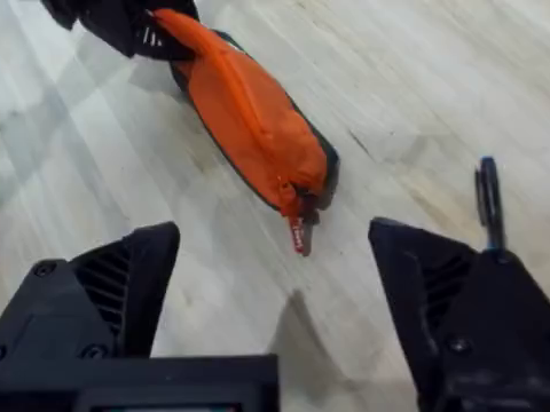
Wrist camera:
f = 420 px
Looking through the camera, the bag at 249,120 is about 31.8 cm away.
Looking through the camera, point 348,214 is about 36.5 cm away.
Looking through the camera, point 490,100 is about 35.7 cm away.
Looking through the camera, point 301,145 is about 33.3 cm away.
Looking through the camera, point 364,213 is about 36.1 cm away.
Looking through the camera, point 503,224 is about 32.5 cm away.
Point 211,100 lies at roughly 37.8 cm from the camera.
